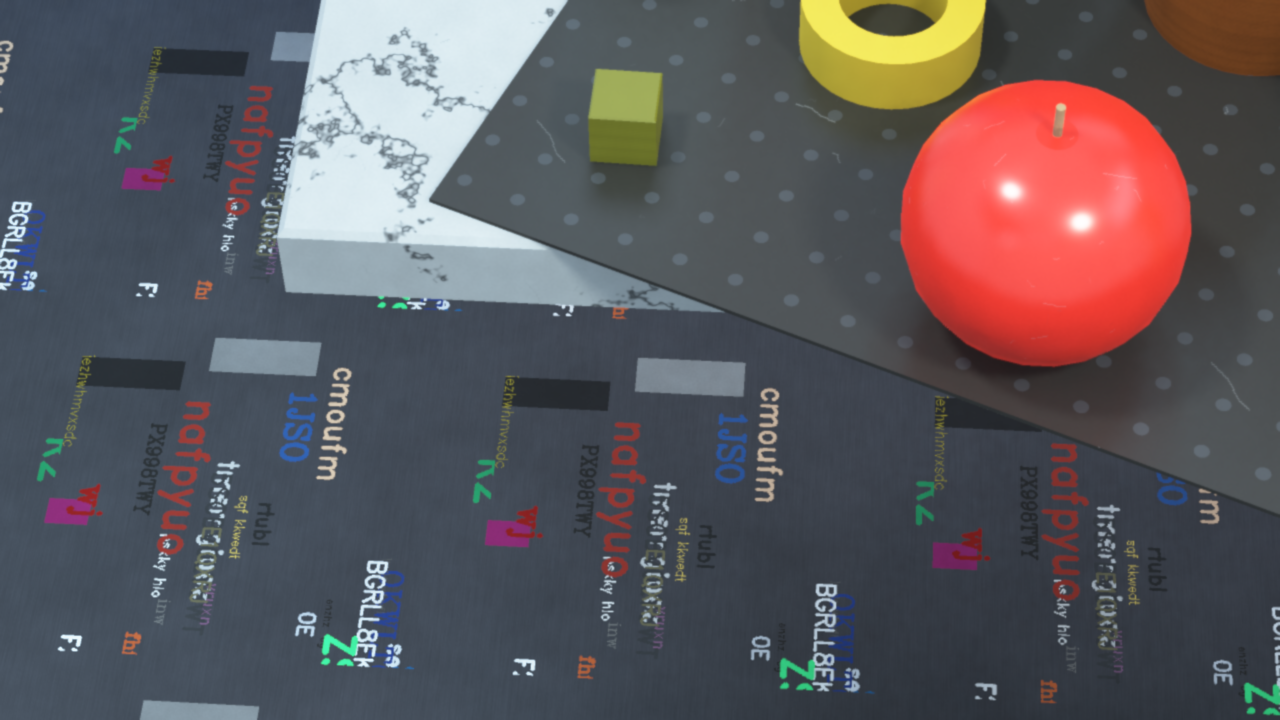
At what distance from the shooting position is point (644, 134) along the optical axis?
86.7 cm

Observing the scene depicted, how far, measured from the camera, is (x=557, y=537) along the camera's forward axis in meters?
1.615

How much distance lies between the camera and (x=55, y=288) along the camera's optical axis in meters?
1.724

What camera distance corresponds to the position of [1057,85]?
2.645ft

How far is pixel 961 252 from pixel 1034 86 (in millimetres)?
52

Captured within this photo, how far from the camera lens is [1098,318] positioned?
2.591ft

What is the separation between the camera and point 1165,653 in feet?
5.136

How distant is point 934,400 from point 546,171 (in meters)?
0.815

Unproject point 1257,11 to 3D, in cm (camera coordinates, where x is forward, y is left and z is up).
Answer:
(87.0, -17.6, 9.9)

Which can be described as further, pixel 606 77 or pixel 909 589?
pixel 909 589

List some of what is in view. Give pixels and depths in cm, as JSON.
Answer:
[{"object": "block", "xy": [626, 117], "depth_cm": 86.3}]

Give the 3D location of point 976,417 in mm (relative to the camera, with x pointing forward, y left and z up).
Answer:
(1660, -183, -31)

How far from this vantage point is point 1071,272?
0.781 meters

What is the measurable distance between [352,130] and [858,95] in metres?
0.147

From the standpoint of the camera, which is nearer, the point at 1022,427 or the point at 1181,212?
the point at 1181,212

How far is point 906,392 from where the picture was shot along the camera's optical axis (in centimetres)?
167.1

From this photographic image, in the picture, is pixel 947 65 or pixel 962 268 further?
pixel 947 65

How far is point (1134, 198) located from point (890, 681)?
0.800 m
